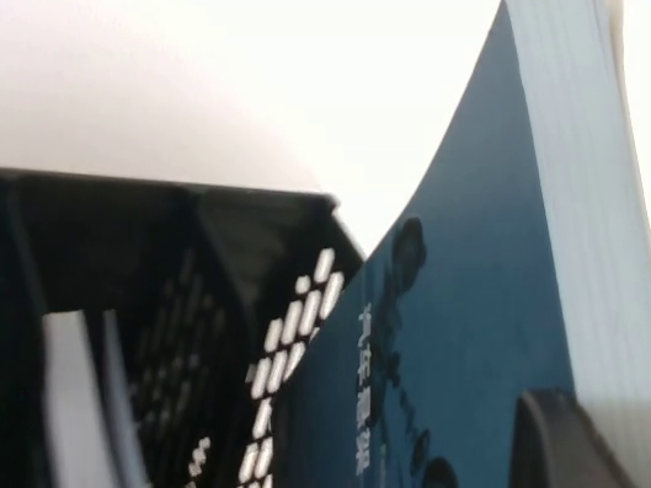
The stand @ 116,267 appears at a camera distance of 364 millimeters.
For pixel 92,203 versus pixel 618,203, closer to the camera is pixel 618,203.
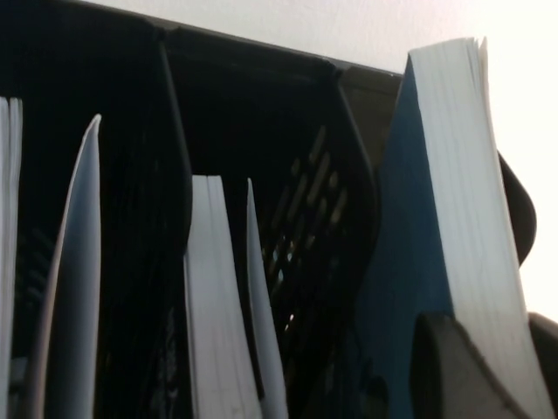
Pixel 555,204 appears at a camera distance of 476 millimeters.
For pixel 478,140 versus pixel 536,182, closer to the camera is pixel 478,140.
